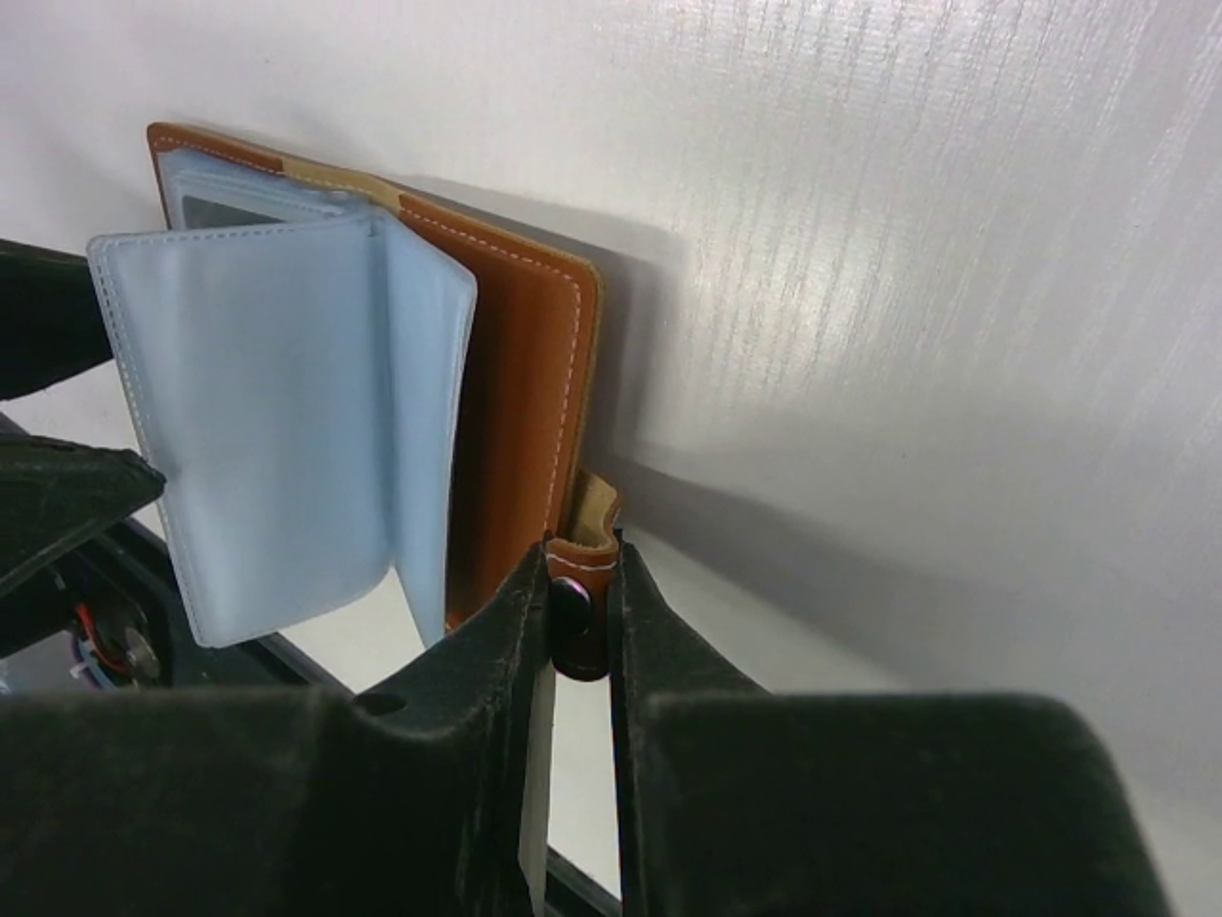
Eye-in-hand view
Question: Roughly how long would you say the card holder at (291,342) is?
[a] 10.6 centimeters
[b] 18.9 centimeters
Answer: a

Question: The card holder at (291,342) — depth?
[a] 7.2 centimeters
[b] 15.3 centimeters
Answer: b

